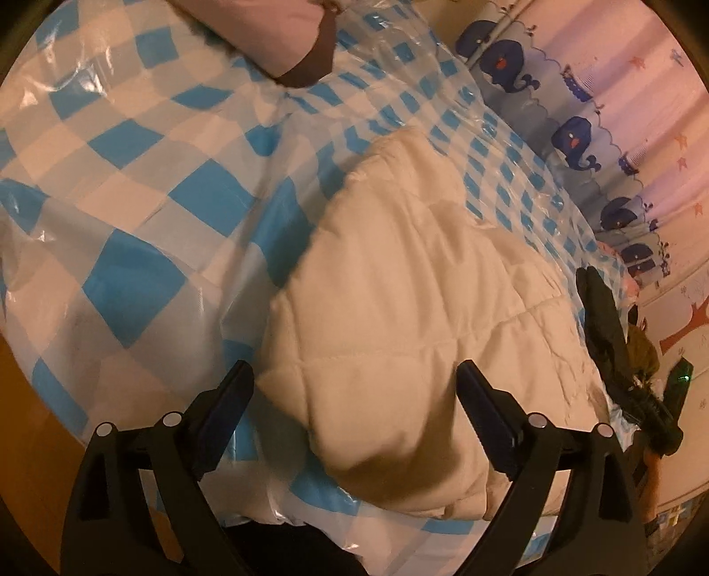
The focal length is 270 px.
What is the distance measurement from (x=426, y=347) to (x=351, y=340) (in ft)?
0.11

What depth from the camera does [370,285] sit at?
11.2 cm

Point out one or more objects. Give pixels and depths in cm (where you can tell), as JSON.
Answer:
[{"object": "blue-and-white checked cover", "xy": [146, 146], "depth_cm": 15.1}, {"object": "pink pillow", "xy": [270, 31]}, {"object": "cream quilted garment", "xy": [411, 283], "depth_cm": 12.2}]

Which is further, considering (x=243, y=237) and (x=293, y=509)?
(x=243, y=237)

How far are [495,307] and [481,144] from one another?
68.8cm

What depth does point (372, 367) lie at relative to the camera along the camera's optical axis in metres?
0.10

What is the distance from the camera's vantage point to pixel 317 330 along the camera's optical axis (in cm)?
10.0

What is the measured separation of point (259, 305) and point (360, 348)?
87 mm

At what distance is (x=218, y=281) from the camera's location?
0.15 m

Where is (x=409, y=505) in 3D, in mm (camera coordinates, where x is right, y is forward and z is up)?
(26, 93, -97)

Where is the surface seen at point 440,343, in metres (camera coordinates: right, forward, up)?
(0.039, 0.116, -0.024)

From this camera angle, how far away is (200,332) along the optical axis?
13.0cm

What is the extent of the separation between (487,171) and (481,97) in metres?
0.34

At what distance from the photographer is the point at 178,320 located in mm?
127

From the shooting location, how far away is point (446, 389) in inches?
4.30

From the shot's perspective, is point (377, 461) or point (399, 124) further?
point (399, 124)

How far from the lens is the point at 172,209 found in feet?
0.49

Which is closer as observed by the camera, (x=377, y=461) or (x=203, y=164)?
(x=377, y=461)
